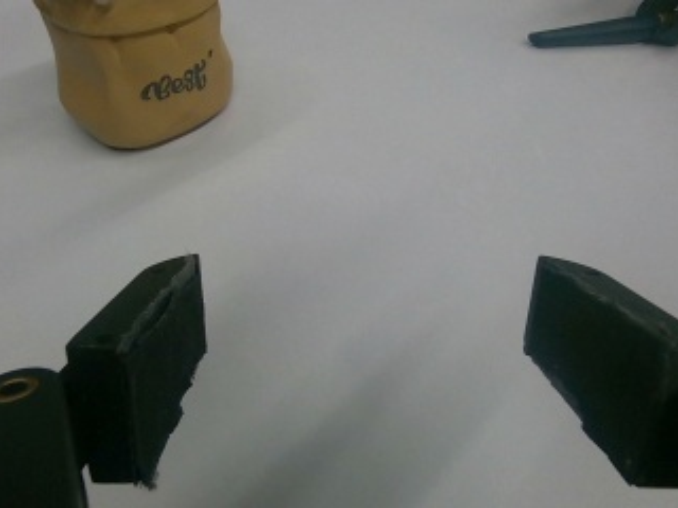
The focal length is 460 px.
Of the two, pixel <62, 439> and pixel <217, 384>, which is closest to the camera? pixel <62, 439>
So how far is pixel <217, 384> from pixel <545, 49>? about 30.8 centimetres
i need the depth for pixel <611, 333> about 7.7 centimetres
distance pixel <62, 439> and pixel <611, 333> about 8.2 centimetres
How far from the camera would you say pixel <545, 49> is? about 32.1 centimetres
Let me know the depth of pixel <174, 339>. about 8.2 centimetres
